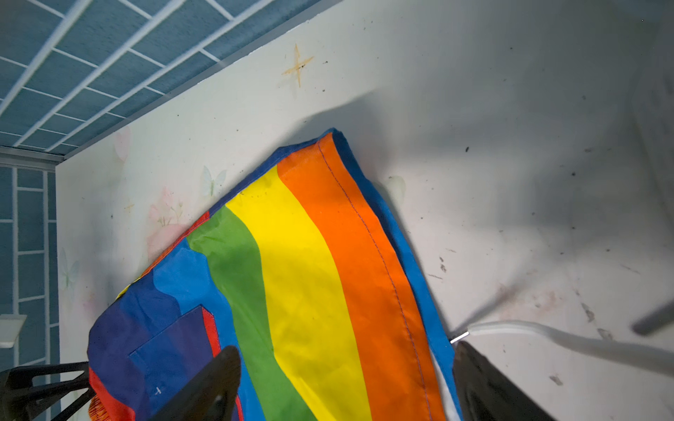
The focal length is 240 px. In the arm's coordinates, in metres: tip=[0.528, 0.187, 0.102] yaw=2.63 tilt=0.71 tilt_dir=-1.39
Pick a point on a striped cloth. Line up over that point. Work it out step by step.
Striped cloth: at (291, 278)
Going straight down, the gripper lands at: (394, 302)
Gap right in the image ≈ -0.082 m
Gap up in the image ≈ 0.010 m
Image right, in the arm's axes = (cos(yaw), sin(yaw)) = (cos(2.63), sin(2.63)) = (-0.872, 0.490)
Image up, in the arm's axes = (-sin(yaw), cos(yaw)) = (-0.490, -0.872)
Move = gap right × image right + gap up × image up = -0.082 × (-0.872, 0.490) + 0.010 × (-0.490, -0.872) = (0.067, -0.049) m
New position = tip + move = (0.528, 0.187) + (0.067, -0.049) = (0.595, 0.138) m
Length of the move = √(0.067² + (-0.049)²) = 0.083 m
Lined up before moving (within 0.02 m)? 0.083 ≥ 0.02, so no
